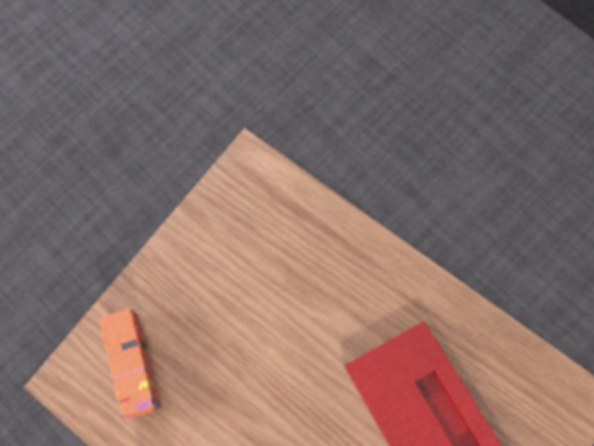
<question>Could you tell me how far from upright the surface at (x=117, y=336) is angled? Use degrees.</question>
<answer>90°</answer>
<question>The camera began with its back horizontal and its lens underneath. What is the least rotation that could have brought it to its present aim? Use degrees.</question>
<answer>17°</answer>
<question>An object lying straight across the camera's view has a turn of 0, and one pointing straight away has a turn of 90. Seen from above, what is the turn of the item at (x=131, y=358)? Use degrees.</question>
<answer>73°</answer>
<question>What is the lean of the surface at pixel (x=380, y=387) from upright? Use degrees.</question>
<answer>90°</answer>
